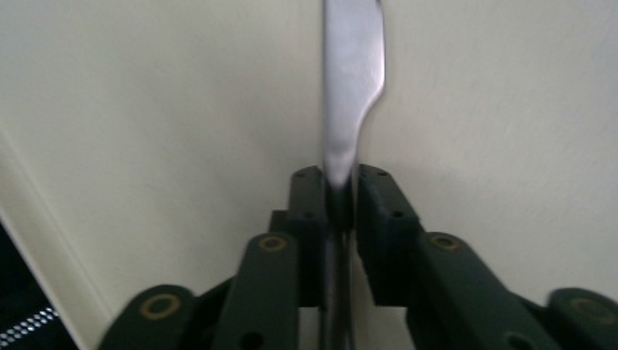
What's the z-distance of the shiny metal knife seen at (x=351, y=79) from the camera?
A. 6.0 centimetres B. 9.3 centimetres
B
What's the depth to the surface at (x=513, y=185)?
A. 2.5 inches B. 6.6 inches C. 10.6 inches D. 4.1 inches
D
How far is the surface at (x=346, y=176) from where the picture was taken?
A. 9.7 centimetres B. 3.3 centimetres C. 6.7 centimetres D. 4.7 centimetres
A
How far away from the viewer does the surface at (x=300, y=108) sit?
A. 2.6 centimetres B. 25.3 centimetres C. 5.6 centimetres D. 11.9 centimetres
D
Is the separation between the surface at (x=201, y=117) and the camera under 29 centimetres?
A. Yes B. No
A
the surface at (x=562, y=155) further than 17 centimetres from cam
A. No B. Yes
A
